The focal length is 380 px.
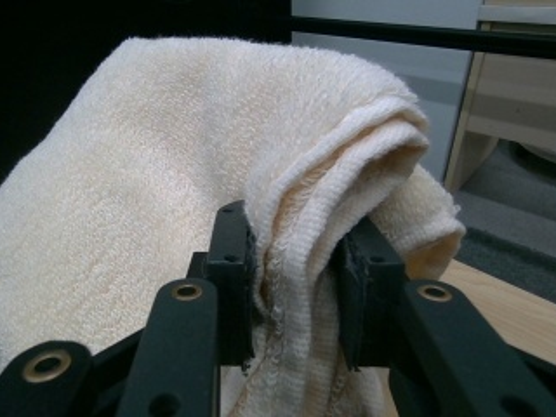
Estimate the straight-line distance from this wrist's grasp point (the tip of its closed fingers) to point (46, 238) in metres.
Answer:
0.07

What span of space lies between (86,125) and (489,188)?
170.1cm

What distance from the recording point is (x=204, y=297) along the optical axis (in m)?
0.07

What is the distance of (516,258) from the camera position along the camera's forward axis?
1263mm

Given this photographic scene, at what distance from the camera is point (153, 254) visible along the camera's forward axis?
104mm

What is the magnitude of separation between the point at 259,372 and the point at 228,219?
0.04 m

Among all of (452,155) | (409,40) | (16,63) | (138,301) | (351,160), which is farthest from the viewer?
(452,155)

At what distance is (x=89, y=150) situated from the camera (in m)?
0.13

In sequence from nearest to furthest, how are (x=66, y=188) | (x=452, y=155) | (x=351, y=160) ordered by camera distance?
(x=351, y=160) < (x=66, y=188) < (x=452, y=155)

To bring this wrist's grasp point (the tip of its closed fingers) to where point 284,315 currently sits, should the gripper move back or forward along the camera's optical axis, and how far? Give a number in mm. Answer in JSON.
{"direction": "back", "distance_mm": 33}

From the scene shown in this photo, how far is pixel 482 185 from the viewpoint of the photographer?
1594 millimetres

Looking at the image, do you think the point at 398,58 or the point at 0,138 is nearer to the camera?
the point at 0,138

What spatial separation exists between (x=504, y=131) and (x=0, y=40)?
1393 millimetres

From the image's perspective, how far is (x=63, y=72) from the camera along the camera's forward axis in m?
0.81

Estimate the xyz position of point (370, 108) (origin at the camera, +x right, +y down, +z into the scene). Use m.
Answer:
(0.018, -0.020, 0.076)

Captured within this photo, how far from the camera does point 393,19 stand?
1204 mm

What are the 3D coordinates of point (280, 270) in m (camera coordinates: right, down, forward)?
(0.000, 0.013, 0.077)

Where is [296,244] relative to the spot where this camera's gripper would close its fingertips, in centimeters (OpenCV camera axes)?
(0.2, 0.1, -3.7)

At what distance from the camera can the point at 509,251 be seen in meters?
1.29

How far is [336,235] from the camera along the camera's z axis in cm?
7.9

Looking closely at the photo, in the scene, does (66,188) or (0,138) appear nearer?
(66,188)

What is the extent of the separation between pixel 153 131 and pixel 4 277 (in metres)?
0.07

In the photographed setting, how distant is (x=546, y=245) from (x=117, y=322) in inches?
59.97

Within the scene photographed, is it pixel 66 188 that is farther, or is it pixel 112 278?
pixel 66 188

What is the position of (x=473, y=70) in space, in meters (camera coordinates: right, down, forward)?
(0.611, -0.434, 1.218)

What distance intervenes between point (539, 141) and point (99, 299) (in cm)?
142.8

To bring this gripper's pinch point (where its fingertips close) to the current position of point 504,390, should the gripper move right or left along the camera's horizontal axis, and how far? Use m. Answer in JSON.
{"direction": "right", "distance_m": 0.027}
